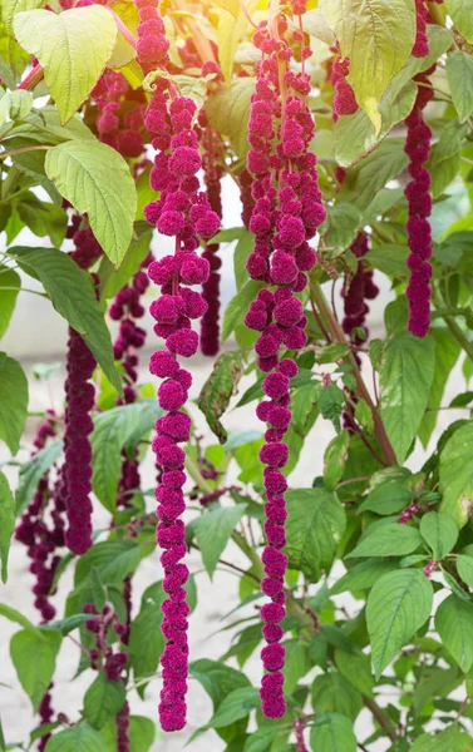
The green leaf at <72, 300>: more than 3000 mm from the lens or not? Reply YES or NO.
NO
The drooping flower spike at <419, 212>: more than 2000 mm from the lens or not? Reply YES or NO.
NO
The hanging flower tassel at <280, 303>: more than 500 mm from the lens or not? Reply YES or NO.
YES
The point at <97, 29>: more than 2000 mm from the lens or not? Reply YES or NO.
NO
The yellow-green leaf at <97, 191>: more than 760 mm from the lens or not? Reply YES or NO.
YES
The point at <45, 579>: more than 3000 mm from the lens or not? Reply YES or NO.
NO
